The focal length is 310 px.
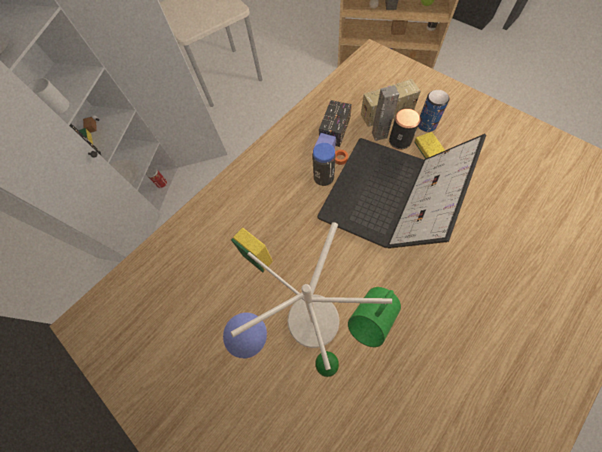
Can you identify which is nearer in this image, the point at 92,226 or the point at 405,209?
the point at 405,209

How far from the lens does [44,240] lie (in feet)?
5.654

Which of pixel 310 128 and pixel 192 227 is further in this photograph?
pixel 310 128

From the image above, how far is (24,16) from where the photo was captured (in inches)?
40.27

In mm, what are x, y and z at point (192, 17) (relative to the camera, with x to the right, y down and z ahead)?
(-602, -1153, 1718)

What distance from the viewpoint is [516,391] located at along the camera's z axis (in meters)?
0.719

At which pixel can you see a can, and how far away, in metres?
(404, 129), 0.930 metres

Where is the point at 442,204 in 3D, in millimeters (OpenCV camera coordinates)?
(354, -54, 774)

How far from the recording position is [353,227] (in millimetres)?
903

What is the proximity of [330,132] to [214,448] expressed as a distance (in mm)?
905

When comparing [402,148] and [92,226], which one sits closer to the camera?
[402,148]

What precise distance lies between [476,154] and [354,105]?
1.601 ft

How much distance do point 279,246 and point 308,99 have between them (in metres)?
0.579

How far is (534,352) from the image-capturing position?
0.749 metres

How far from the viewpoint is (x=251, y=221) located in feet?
3.111

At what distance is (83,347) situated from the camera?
826 mm

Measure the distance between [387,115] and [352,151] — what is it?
0.149 m

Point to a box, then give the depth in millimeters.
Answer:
[384,112], 927 millimeters

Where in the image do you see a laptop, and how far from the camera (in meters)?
(401, 193), 0.937 meters

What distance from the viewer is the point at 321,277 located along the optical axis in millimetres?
861
